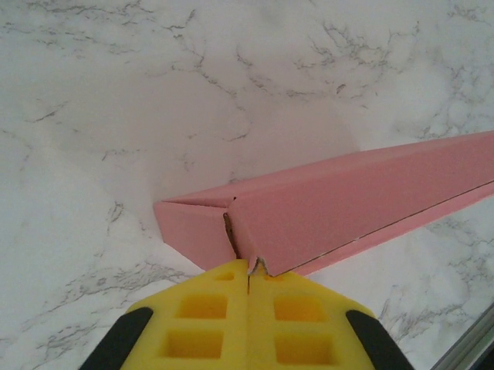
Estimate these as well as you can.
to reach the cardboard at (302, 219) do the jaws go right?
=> Yes
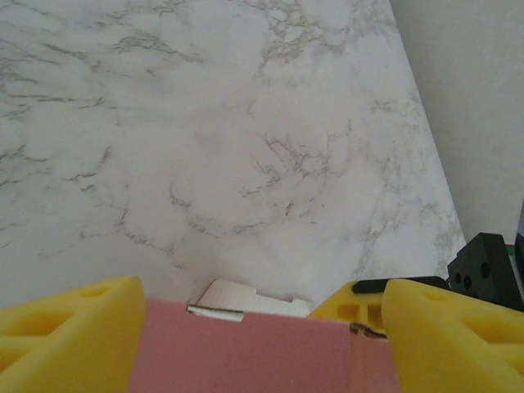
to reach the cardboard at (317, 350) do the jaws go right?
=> Yes
